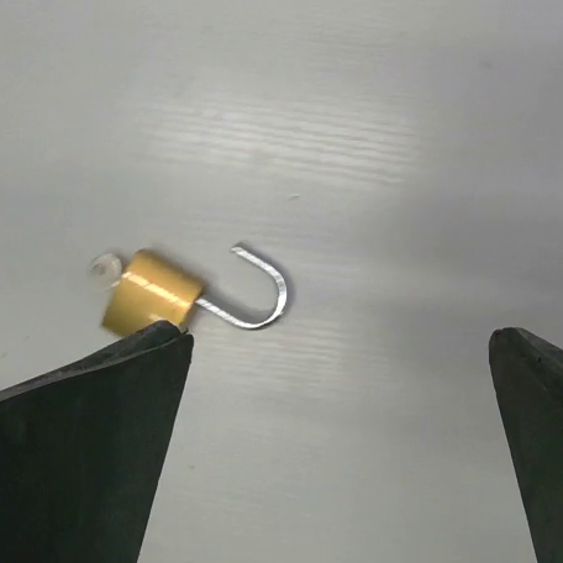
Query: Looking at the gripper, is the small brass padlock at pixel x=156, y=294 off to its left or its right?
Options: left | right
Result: left
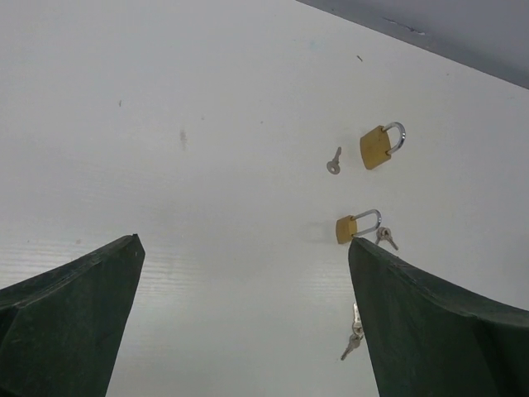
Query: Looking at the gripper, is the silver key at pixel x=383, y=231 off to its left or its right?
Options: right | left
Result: right
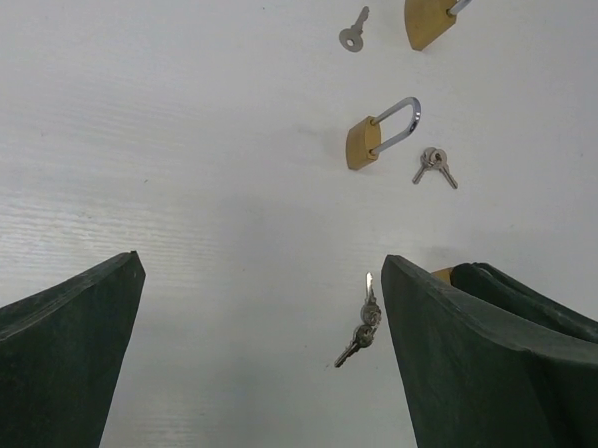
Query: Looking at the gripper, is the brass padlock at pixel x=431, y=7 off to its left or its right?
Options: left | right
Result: right
